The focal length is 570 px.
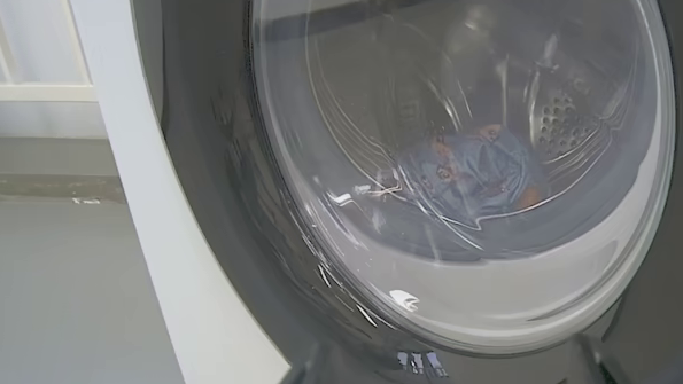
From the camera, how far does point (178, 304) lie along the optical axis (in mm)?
559

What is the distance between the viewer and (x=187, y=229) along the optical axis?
1.695ft

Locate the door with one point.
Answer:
[543, 145]

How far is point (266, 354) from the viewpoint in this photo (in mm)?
562

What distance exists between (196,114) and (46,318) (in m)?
0.70

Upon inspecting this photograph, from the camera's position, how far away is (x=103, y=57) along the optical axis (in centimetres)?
46.9

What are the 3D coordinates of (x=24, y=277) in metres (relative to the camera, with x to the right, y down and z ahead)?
(-0.541, 0.156, 1.091)

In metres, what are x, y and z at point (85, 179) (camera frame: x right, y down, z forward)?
(-0.501, -0.018, 1.260)

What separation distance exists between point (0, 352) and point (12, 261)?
274 mm

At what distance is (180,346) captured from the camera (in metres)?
0.58

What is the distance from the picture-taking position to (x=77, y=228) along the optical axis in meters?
1.25

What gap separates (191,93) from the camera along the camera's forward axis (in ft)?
1.39

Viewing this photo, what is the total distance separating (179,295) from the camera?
1.815 feet
